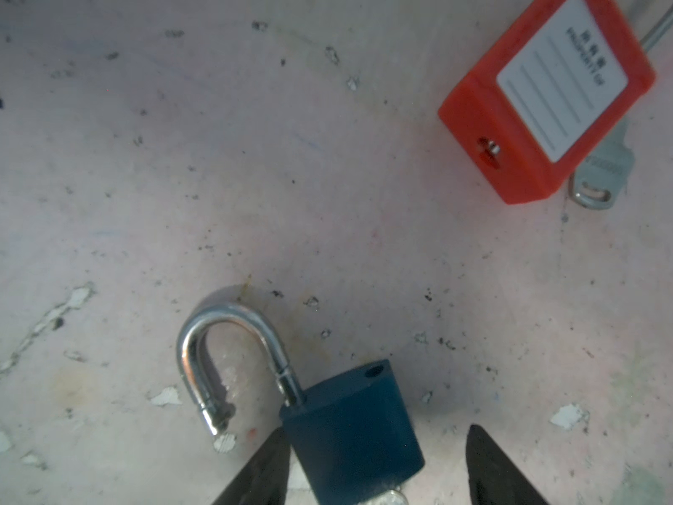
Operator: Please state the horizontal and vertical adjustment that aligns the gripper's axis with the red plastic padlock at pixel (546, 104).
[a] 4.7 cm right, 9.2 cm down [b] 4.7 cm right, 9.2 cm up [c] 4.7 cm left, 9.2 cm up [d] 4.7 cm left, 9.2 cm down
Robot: [b]
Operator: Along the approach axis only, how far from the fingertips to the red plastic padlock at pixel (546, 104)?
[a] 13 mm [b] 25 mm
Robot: [b]
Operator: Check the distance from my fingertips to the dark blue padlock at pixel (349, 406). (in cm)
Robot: 1.9 cm.
